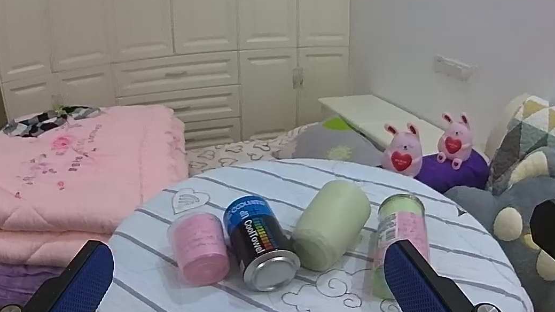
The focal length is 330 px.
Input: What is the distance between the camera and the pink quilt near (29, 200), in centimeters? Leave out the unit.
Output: 78.9
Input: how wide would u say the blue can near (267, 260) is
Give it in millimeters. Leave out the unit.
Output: 61
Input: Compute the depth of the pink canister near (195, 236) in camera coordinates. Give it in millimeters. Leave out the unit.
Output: 364
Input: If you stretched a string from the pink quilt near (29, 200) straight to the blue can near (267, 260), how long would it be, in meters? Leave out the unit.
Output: 0.789
